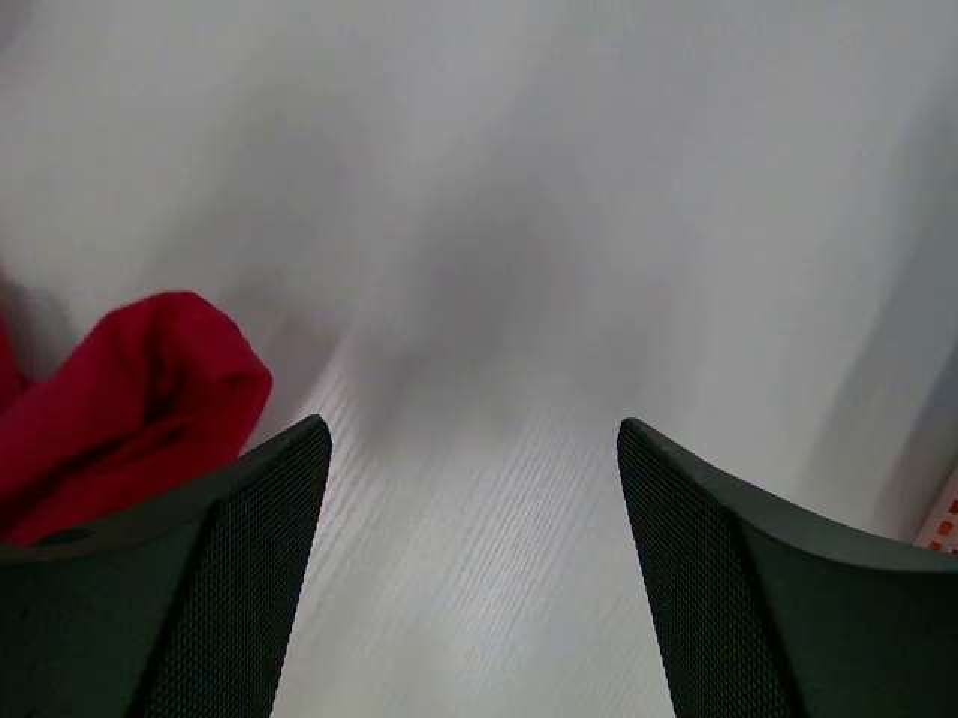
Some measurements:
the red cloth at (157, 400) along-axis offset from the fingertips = 21 mm
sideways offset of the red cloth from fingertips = 96 mm to the left
